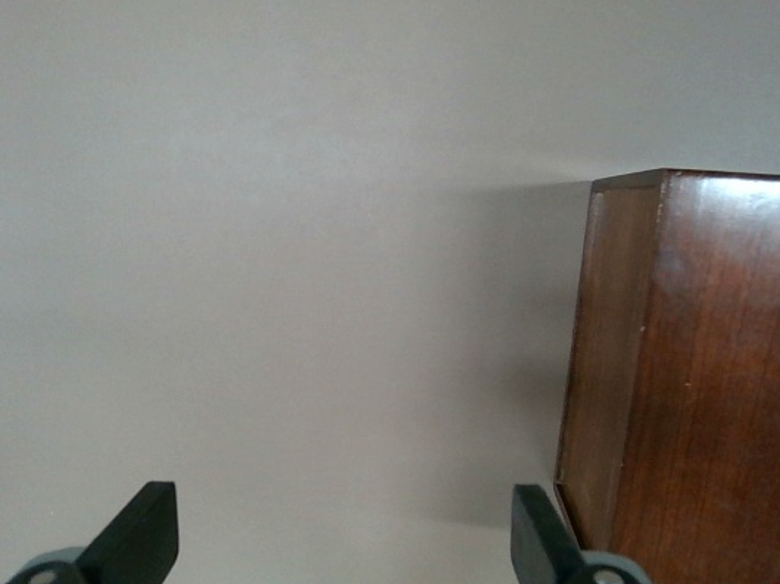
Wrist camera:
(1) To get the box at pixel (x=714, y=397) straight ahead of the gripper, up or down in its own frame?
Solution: down
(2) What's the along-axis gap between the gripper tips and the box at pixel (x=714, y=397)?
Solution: about 24.4 cm
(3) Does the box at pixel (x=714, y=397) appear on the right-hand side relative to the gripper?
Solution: yep
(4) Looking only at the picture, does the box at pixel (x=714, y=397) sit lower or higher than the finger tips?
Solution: higher
